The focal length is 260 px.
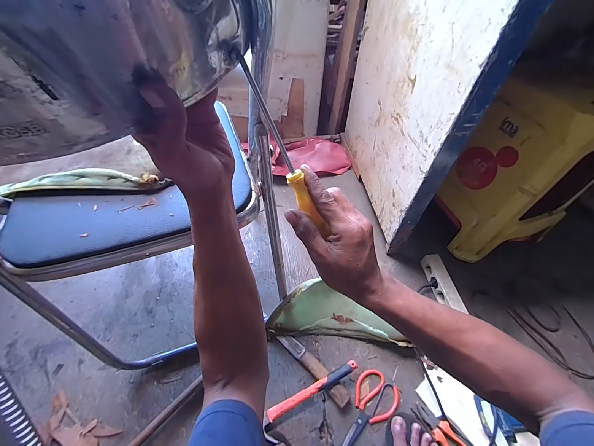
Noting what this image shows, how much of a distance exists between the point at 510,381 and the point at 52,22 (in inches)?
17.97

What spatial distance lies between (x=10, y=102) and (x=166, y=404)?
2.212 ft

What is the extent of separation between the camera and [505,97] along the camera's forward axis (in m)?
0.633

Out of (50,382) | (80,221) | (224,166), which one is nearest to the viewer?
(224,166)

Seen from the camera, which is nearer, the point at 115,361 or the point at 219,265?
the point at 219,265

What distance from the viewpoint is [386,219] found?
819 millimetres

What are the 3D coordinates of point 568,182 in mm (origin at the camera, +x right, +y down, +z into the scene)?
(735, -110, 707)

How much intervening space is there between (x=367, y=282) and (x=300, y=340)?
0.479 meters

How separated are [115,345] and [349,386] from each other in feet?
1.970

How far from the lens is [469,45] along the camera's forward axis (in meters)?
0.441

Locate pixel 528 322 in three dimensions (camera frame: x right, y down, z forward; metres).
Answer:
(0.666, 0.285, 0.751)

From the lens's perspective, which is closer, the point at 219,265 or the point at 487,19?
the point at 219,265

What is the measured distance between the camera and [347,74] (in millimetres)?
1064

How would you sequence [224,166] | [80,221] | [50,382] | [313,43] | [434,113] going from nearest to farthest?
[224,166] → [80,221] → [434,113] → [50,382] → [313,43]

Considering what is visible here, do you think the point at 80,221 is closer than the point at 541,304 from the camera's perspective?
Yes

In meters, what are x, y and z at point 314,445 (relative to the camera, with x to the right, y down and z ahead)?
(0.038, 0.492, 0.576)

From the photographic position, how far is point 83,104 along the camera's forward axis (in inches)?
6.81

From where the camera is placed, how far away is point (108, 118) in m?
0.191

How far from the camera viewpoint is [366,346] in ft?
2.293

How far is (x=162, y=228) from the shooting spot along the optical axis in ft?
1.258

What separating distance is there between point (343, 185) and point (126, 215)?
831 millimetres

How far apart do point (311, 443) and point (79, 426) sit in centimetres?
50.2

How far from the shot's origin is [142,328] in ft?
2.248
